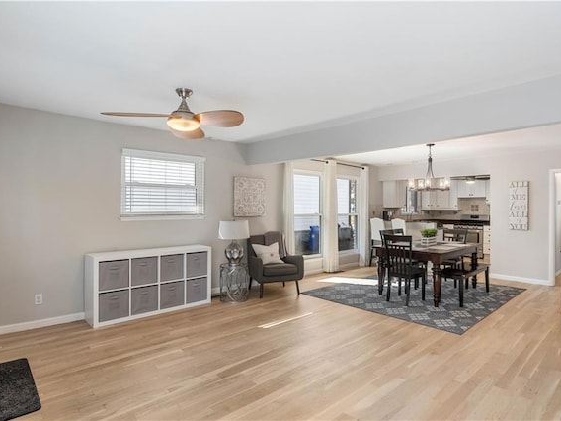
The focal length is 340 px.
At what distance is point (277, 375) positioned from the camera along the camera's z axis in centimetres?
282

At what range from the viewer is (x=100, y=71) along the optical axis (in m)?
2.80

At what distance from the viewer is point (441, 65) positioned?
2.59 metres

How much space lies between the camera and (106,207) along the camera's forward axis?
4424mm

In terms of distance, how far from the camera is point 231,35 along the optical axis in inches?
85.7

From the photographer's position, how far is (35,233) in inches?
155

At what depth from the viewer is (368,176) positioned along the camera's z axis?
8275 millimetres

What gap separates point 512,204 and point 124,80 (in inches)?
262

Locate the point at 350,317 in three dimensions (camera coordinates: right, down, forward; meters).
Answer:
(0.88, 1.35, 4.28)

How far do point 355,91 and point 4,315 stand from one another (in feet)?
14.4

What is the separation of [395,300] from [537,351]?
1914 mm

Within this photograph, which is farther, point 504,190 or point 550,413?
point 504,190

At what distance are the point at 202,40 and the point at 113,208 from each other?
9.79ft

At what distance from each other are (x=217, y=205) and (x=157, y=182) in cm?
102

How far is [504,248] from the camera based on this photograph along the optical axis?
6456 mm

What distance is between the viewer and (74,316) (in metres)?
4.20

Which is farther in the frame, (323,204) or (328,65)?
(323,204)

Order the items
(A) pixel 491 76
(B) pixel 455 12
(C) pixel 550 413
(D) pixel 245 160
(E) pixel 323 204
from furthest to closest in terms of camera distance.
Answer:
(E) pixel 323 204 > (D) pixel 245 160 > (A) pixel 491 76 > (C) pixel 550 413 > (B) pixel 455 12

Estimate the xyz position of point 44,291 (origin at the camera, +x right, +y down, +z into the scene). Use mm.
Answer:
(-2731, 934, 4009)

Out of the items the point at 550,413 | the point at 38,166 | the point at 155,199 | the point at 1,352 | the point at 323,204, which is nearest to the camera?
the point at 550,413

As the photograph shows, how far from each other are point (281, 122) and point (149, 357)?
2995 millimetres

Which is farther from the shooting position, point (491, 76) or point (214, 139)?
point (214, 139)

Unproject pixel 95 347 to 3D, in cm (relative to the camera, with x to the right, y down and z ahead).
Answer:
(-184, 136, 342)
